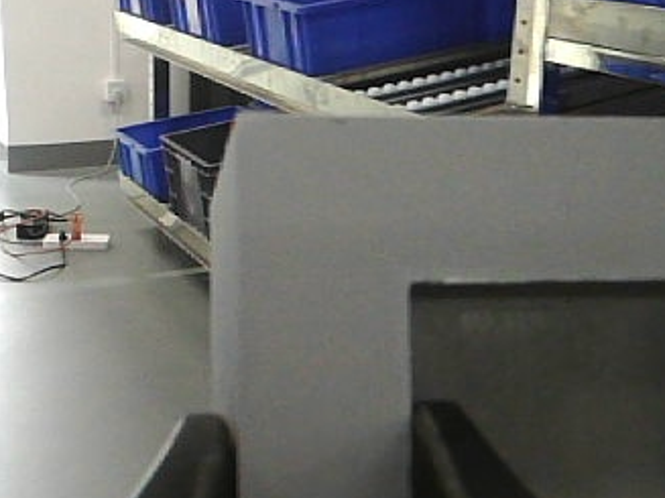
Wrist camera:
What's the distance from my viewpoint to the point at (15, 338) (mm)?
2604 mm.
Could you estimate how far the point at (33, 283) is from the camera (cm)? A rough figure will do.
296 cm.
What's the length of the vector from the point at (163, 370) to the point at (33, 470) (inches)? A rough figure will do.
19 in.
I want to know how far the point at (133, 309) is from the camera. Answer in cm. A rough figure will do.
280 cm.
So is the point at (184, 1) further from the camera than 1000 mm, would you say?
Yes.
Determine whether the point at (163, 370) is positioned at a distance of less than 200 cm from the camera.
No.
